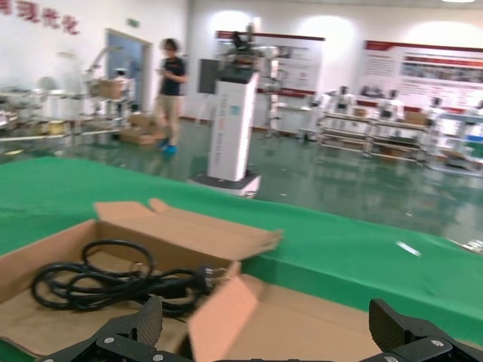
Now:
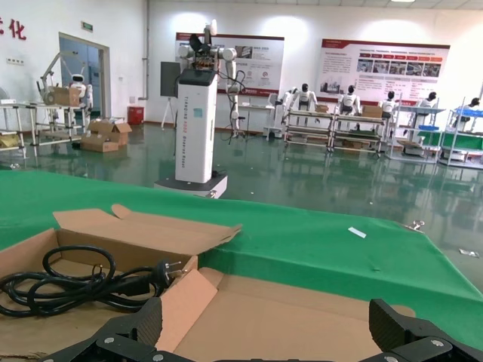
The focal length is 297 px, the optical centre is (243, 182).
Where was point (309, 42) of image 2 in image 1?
[352, 43]
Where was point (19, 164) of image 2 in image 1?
[62, 152]
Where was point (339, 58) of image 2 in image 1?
[383, 61]
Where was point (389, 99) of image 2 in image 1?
[433, 105]
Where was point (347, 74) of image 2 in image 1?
[390, 78]
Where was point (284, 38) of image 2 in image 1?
[325, 39]
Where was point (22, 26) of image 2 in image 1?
[73, 22]
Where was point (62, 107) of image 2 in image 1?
[104, 99]
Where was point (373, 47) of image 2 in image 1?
[420, 51]
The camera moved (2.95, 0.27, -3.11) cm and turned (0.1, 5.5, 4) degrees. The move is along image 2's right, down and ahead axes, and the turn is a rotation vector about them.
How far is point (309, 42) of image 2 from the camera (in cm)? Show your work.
Same point in image 1: (352, 43)
Lens distortion: small
Without the rotation = (352, 43) rotated by (-0.1, -5.5, -4) degrees = (311, 41)
Disparity in x = 311 - 309 = 2 px, too small to triangulate
Depth by eye ≈ 611.9 cm
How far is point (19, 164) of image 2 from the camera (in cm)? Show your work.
Same point in image 1: (62, 152)
Lens distortion: small
Without the rotation = (62, 152) rotated by (-0.1, -5.5, -4) degrees = (19, 165)
Disparity in y = 165 - 164 = 1 px, too small to triangulate
Depth by eye ≈ 366.9 cm
